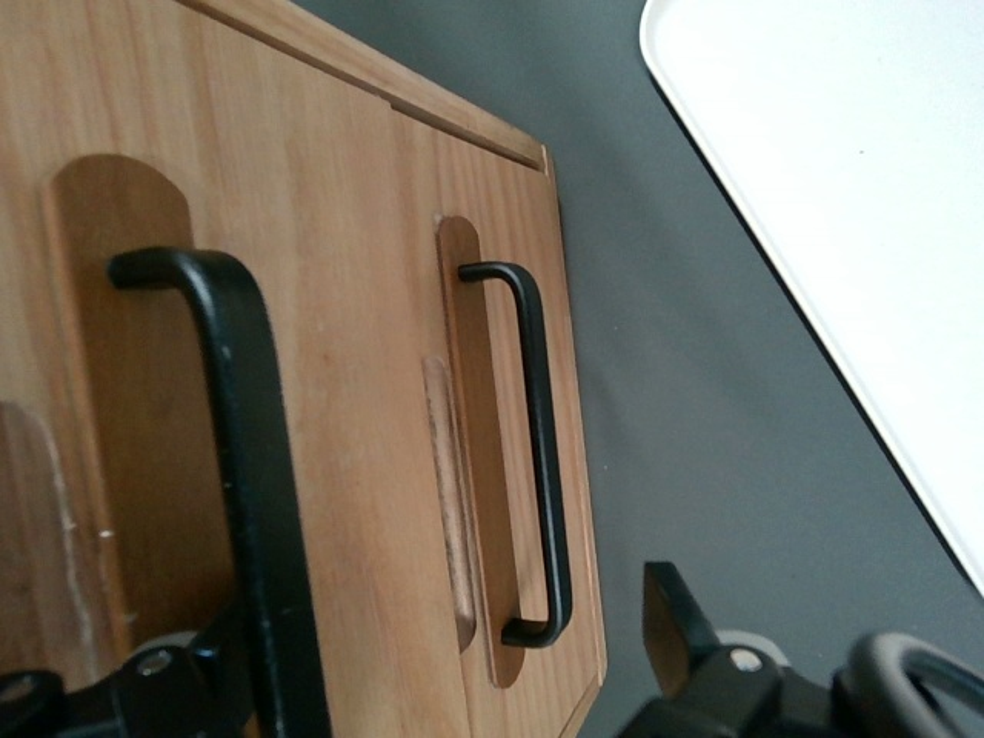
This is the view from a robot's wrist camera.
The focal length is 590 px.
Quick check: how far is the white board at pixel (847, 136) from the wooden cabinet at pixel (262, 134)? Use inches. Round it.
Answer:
11
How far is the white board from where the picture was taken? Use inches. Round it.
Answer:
12
